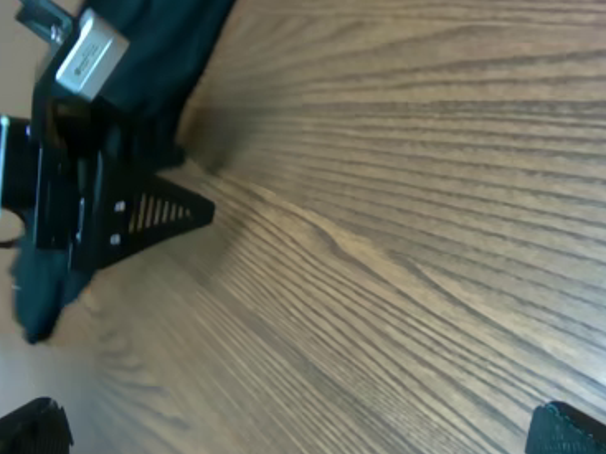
Compare the depth of the spot at pixel column 322, row 27 and the spot at pixel column 314, row 344; which is closer to the camera? Answer: The spot at pixel column 314, row 344
How far does the spot at pixel column 481, row 388 sit from the spot at pixel column 319, row 106? Use mm. Answer: Approx. 195 mm
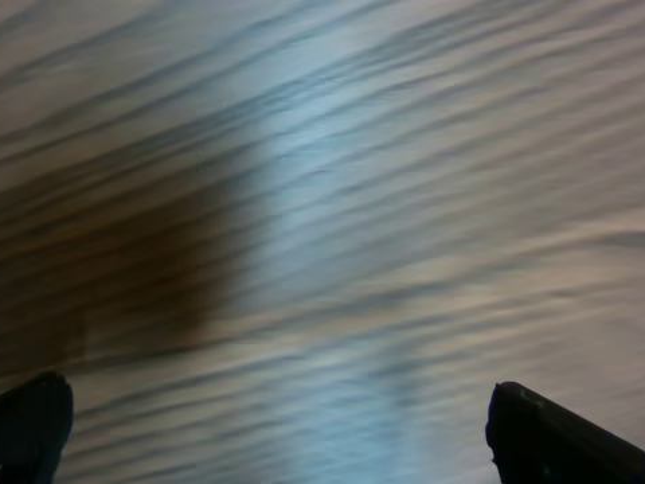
Compare the depth of the spot at pixel column 481, row 355 and the spot at pixel column 2, row 420; which is closer to the camera? Answer: The spot at pixel column 2, row 420
How far does the spot at pixel column 282, row 166 sit from the spot at pixel column 481, row 355? Use mm. Answer: Approx. 80 mm
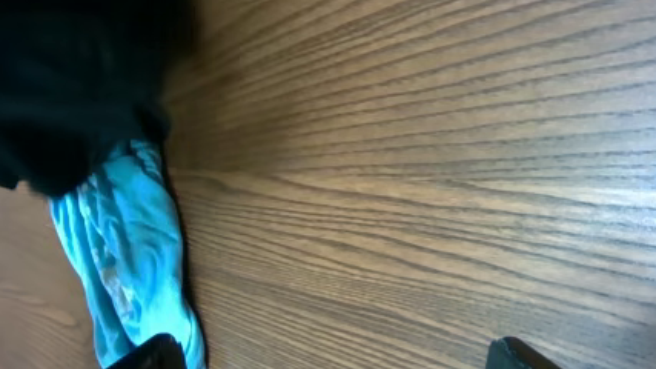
Compare the depth of the spot at pixel column 349, row 86 and the spot at pixel column 621, row 114; which is closer to the camera? Answer: The spot at pixel column 621, row 114
How far does the spot at pixel column 624, row 69 sit from the spot at pixel column 347, row 71? Use mm. Answer: Approx. 146 mm
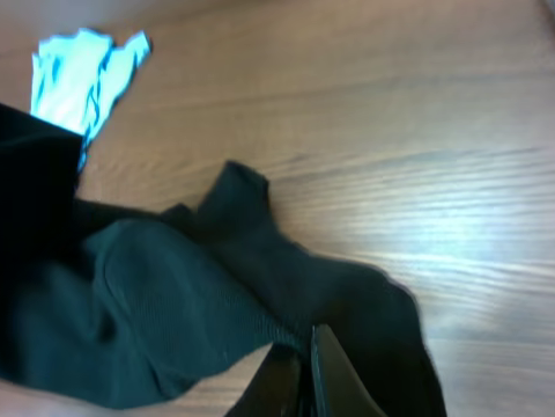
Compare the depth of the spot at pixel column 39, row 68 and the spot at pixel column 466, row 146; which is closer to the camera? Answer: The spot at pixel column 466, row 146
How far does the spot at pixel column 39, row 68 sit from the spot at pixel column 153, row 28? Use mm. Answer: Approx. 241 mm
